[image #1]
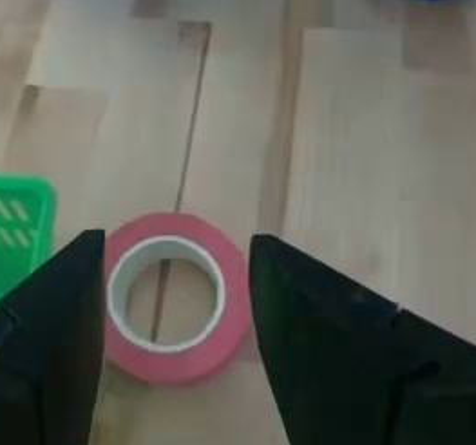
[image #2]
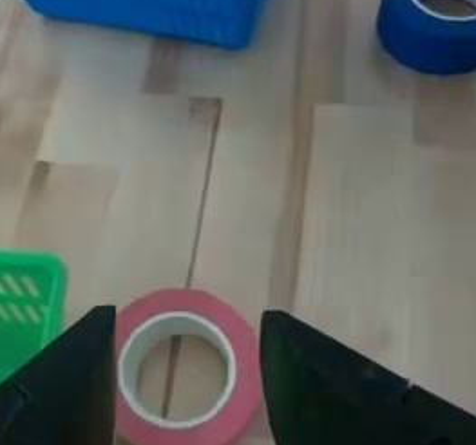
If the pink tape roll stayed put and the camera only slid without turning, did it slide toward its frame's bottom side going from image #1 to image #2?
no
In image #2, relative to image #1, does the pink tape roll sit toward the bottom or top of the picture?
bottom
